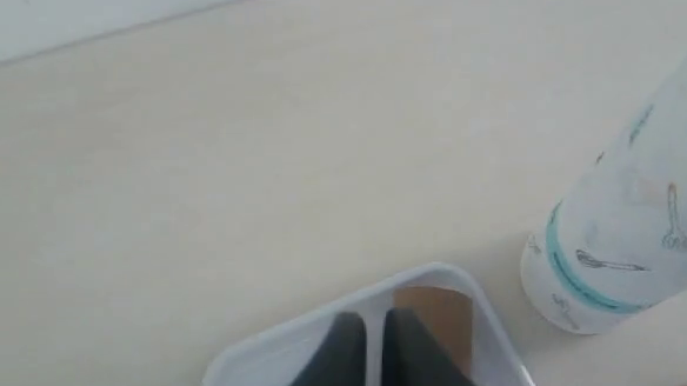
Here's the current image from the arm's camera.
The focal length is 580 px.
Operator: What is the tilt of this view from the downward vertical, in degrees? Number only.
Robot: 25
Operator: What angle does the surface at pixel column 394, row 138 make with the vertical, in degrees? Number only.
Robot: 90
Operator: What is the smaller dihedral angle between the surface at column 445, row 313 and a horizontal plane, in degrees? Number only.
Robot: 5
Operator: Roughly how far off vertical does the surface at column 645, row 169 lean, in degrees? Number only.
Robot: 2
